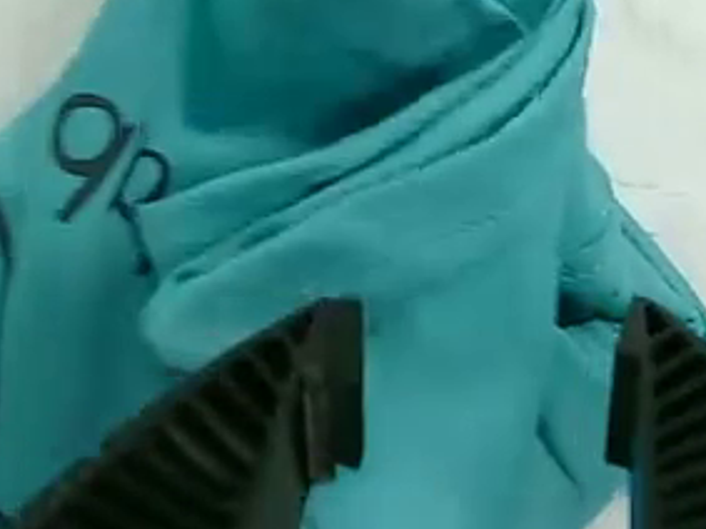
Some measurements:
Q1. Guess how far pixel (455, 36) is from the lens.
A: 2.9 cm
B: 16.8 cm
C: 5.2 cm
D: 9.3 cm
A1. B

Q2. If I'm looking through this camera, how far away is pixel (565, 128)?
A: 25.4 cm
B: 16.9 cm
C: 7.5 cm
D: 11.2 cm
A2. B

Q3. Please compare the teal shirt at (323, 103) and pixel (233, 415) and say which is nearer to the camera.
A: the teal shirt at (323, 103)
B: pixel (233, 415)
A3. B

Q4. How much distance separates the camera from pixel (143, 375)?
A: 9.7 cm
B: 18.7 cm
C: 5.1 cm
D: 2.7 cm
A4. B

